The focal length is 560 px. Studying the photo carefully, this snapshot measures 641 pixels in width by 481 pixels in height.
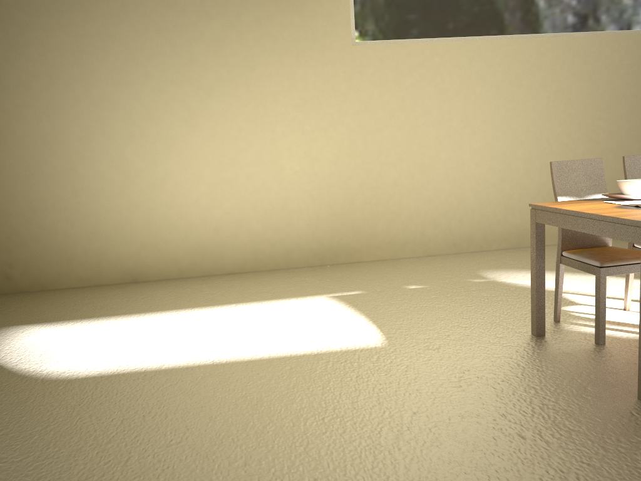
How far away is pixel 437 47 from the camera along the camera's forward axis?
5653 mm

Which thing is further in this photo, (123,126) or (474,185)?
(474,185)

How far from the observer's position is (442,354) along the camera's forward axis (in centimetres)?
312

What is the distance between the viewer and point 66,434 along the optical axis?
8.06ft

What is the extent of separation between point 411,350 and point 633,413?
1191 millimetres

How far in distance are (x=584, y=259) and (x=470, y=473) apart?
1.71m

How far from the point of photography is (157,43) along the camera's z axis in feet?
17.4

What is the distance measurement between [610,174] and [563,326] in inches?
133

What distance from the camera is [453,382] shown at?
274 cm

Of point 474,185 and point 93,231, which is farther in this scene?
point 474,185

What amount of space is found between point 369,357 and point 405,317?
2.57 feet

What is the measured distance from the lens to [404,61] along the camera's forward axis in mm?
5628

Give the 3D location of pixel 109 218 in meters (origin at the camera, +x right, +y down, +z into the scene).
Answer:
(-2.08, -0.22, 5.47)

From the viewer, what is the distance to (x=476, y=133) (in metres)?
5.84

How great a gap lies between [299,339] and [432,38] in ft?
12.2

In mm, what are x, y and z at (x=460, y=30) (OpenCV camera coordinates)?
(1456, -2185, 5775)

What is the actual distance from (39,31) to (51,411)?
3.92 m

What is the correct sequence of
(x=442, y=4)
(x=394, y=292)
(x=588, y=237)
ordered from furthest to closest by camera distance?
(x=442, y=4) → (x=394, y=292) → (x=588, y=237)

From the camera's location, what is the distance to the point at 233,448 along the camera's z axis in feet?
7.39

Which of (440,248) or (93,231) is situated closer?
(93,231)

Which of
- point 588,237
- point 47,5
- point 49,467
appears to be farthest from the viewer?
point 47,5

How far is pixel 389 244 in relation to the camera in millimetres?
5881

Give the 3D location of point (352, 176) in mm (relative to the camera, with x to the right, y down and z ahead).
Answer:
(326, -655, 5726)
